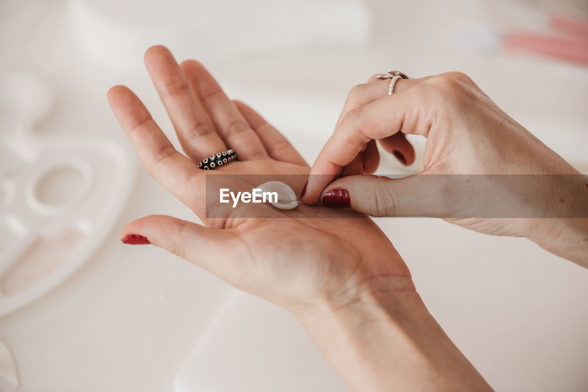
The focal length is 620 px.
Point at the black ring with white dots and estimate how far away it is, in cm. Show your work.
Location: (217, 159)
Opposite edges: (198, 167), (236, 154)
Size in pixels = √((236 − 198)² + (167 − 154)²) = 40 px
True size ≈ 2.0 cm
Depth = focal length × true size / size in pixels = 620 × 2.0 / 40 = 31.0 cm
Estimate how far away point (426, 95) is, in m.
0.265
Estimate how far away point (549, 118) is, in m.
0.413
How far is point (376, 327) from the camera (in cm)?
25.3
